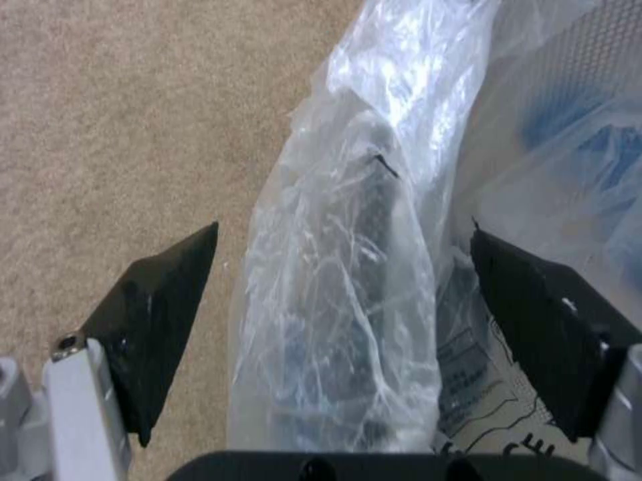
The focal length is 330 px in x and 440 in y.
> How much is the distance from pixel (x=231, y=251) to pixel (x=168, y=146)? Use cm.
The 3D distance between pixel (x=231, y=251) and pixel (x=168, y=146) comes to 10.6cm.
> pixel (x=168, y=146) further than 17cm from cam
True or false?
True
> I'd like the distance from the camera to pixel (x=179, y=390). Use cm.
Seen from the camera, pixel (x=179, y=390) lies at a depth of 30.6cm.
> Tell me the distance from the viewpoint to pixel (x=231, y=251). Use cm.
Seen from the camera, pixel (x=231, y=251) lies at a depth of 32.8cm.
